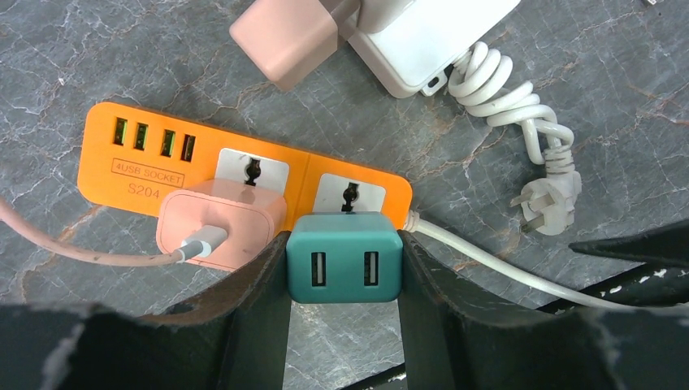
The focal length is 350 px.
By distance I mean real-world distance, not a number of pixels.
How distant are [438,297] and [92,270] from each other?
0.679 feet

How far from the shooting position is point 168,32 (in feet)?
0.61

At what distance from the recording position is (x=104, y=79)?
0.18 meters

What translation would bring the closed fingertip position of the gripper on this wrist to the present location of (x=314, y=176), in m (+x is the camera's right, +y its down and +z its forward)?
(-0.015, -0.028, 0.021)

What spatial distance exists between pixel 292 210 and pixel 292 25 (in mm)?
83

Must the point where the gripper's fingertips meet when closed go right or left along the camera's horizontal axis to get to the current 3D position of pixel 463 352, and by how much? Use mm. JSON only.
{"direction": "right", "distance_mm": 22}

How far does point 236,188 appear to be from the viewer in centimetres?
15.4

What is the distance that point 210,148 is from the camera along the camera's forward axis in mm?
165

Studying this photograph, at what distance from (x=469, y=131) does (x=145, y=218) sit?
19.4 centimetres

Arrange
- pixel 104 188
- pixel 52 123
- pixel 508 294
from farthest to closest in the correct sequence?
pixel 508 294 → pixel 52 123 → pixel 104 188

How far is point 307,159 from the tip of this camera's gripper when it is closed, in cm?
4.5

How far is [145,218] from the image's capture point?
19.8 centimetres

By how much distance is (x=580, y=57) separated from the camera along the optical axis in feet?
0.68

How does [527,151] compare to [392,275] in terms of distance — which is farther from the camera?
[527,151]

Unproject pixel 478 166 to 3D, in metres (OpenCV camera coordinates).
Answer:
(0.078, -0.018, 0.212)

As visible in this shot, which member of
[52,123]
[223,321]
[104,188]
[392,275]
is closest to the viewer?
[223,321]

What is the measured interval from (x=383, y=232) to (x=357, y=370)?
0.472ft

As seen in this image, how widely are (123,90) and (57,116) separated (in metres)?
0.04

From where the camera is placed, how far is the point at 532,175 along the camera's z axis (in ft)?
0.71

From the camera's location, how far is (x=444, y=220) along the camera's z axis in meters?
0.22

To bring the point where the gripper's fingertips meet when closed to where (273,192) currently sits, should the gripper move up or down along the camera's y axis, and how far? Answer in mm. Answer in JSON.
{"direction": "up", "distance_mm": 21}

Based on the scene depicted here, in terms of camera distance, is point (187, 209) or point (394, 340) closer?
point (187, 209)

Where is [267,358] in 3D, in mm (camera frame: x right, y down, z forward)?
(-22, 44, 95)

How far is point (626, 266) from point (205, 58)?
0.29m

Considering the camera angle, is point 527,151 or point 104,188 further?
point 527,151

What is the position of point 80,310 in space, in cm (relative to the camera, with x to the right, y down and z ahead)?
(-2.7, 1.2, 3.5)

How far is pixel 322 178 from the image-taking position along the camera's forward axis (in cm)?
17.0
